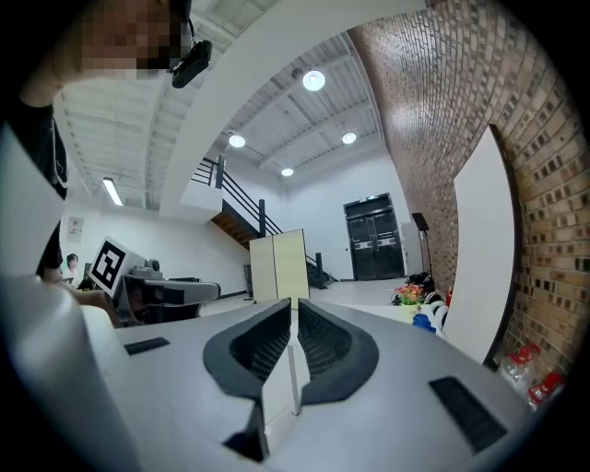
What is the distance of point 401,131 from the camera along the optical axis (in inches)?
88.47

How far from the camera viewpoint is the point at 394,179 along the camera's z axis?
15.426 ft

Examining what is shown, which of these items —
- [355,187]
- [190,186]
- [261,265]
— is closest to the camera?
[190,186]

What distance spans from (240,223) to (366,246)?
4822mm

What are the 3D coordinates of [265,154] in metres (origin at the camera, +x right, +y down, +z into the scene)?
(-1.387, -3.693, 5.991)

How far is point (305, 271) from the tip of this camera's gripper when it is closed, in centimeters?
293.2

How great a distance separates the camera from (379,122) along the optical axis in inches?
155.18

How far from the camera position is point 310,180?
6.963 meters

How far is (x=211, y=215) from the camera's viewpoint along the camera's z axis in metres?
3.500

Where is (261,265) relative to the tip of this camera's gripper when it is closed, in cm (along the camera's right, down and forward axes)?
(-91.3, 85.8, 353.4)

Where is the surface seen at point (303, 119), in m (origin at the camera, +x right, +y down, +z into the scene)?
(0.317, -4.250, 4.365)

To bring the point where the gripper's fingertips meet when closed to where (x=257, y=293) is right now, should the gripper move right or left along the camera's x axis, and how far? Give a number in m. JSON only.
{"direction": "left", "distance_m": 1.047}

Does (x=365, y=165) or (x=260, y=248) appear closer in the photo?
(x=260, y=248)

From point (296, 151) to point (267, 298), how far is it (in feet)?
20.356

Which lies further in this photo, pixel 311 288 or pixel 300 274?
pixel 311 288

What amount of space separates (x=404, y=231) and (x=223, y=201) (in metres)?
5.523

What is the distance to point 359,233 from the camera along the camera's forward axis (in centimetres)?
548.2

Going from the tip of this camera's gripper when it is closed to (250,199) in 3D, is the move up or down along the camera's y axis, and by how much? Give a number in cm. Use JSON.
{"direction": "up", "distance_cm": 114.8}

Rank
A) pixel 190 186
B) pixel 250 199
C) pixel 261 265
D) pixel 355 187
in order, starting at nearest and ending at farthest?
pixel 190 186 → pixel 261 265 → pixel 250 199 → pixel 355 187

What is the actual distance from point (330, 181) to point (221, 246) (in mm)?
5494

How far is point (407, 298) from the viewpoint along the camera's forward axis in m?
0.643

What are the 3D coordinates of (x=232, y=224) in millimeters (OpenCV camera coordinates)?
(-2065, -262, 4350)

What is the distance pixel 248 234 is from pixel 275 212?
2.456 metres

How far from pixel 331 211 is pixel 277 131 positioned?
4.133 meters

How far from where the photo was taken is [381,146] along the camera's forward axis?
4998mm

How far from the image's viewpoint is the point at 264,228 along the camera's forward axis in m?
4.598

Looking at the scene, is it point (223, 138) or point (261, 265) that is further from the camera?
point (223, 138)
